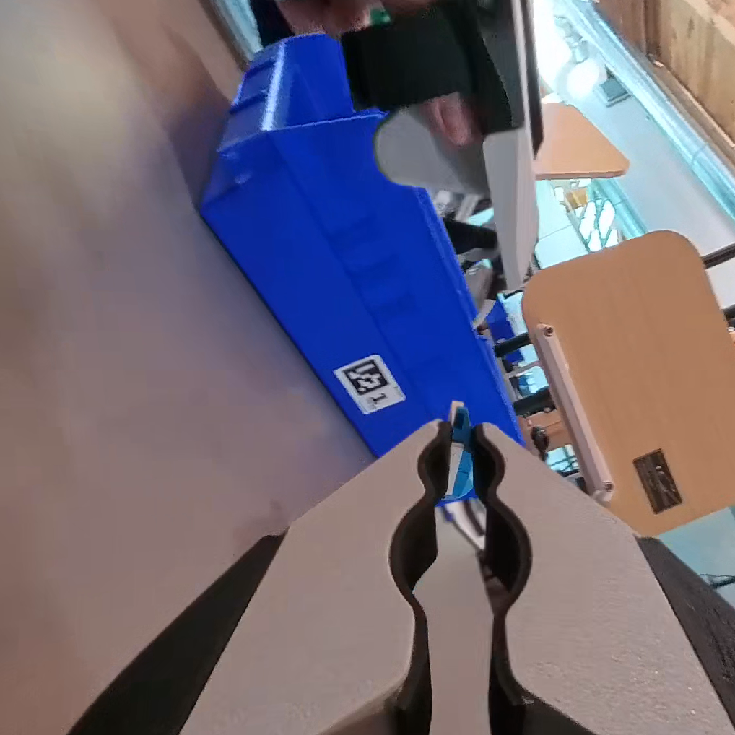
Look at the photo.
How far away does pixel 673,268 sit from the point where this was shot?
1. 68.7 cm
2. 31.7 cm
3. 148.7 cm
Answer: 1.
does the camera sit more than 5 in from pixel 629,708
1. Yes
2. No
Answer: 2.
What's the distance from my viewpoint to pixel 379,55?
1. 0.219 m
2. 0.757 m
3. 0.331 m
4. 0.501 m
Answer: 1.
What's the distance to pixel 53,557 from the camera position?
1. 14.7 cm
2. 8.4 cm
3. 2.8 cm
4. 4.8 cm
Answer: 1.
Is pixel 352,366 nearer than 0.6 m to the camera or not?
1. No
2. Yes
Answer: 2.
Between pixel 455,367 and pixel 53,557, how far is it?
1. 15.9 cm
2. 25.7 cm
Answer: 2.
